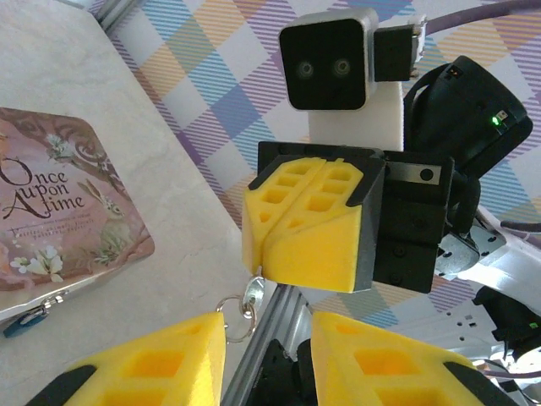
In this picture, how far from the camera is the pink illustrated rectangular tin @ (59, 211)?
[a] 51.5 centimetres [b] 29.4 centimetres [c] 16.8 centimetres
b
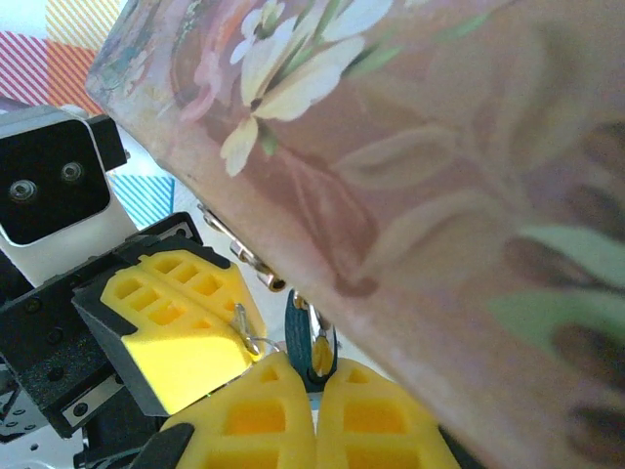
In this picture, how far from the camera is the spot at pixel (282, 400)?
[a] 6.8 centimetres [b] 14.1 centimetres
a
